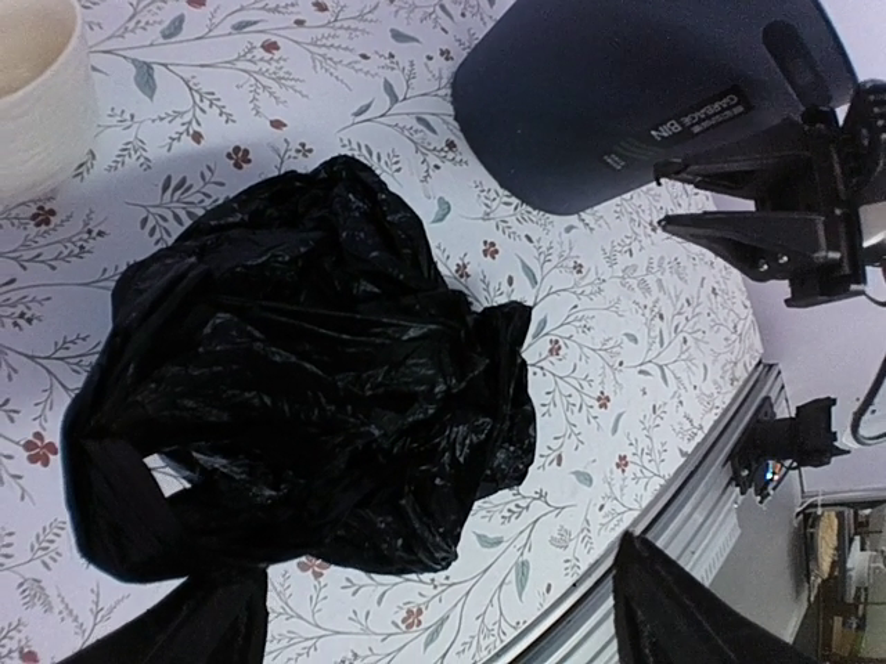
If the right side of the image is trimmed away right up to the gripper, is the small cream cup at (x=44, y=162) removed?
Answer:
No.
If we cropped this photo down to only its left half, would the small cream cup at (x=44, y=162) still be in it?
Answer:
Yes.
